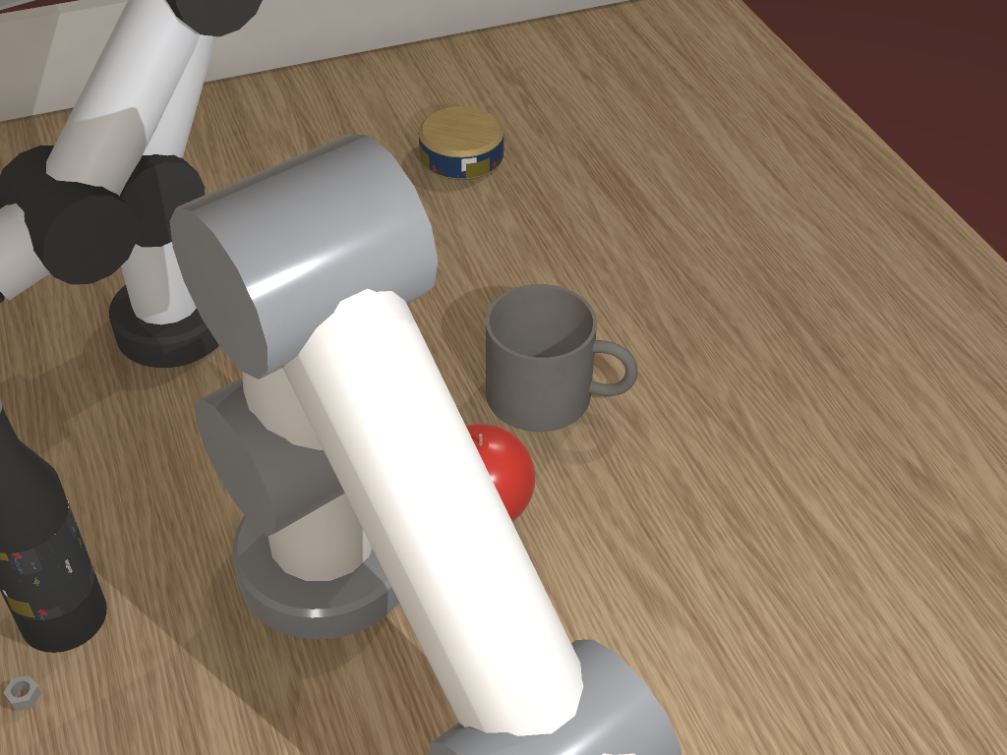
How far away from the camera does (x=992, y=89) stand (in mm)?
2566

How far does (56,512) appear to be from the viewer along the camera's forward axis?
79.5 centimetres

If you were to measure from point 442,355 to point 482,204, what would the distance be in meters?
0.211

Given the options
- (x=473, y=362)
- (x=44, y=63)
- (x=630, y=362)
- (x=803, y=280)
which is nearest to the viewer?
(x=630, y=362)

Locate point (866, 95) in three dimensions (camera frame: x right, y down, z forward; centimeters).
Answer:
(73.4, -56.9, 254.6)

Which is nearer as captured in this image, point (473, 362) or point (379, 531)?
point (379, 531)

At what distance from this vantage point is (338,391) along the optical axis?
651 millimetres

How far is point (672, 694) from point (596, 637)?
0.217 feet

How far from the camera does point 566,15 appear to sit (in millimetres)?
1476

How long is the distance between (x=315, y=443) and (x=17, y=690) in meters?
0.286

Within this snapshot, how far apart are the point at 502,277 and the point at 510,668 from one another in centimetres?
54.2

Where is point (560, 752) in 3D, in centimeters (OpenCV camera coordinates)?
(3.0, 19.8, 66.5)

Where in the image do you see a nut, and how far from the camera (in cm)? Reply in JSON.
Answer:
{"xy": [19, 686], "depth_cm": 84.8}

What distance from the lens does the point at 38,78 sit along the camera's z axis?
1.299 m

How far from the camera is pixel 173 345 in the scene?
41.11 inches

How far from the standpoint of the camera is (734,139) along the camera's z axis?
1.305m

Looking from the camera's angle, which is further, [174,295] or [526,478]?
[174,295]

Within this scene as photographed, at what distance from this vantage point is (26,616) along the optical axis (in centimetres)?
84.2
